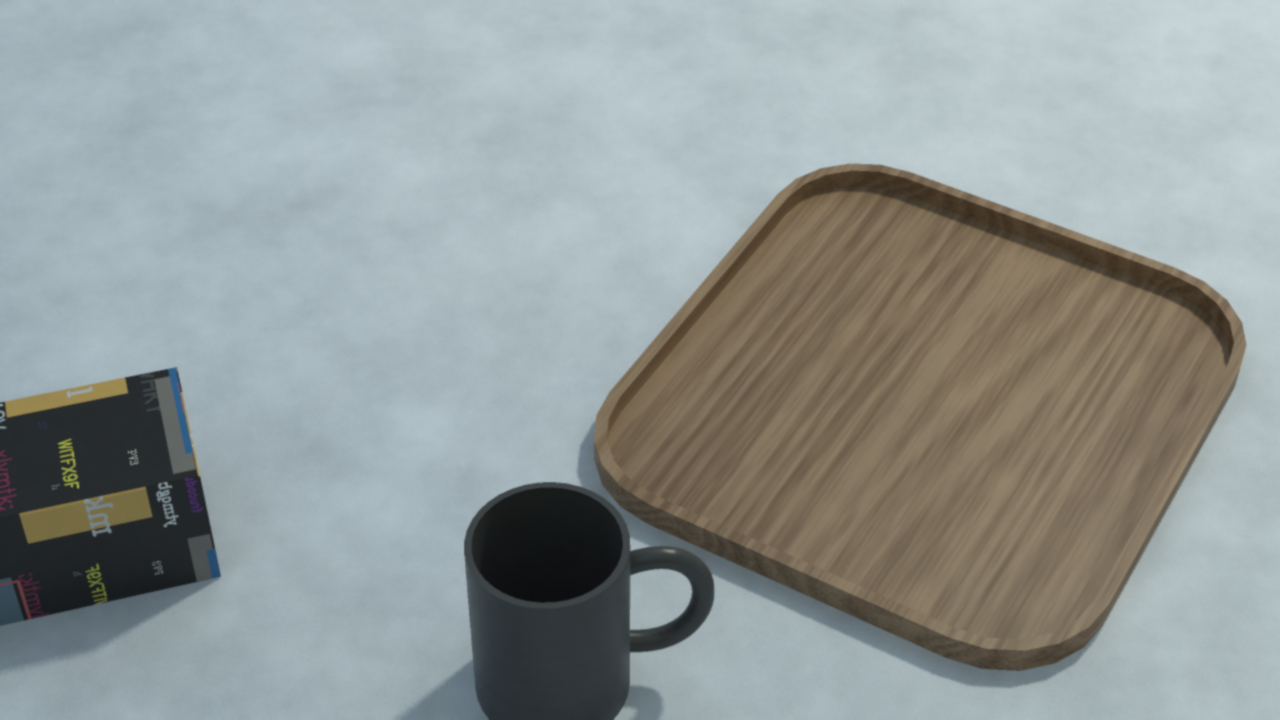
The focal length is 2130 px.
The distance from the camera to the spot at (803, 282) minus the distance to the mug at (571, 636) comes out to 25.7 centimetres.
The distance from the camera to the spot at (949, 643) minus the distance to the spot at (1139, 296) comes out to -17.3 centimetres.
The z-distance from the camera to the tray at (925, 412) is 105.3 centimetres.
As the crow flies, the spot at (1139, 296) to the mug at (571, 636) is 40.9 centimetres.
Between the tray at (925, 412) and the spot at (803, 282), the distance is 11.0 centimetres.
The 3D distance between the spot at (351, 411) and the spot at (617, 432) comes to 13.3 centimetres.
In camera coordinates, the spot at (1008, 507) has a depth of 100.8 centimetres.
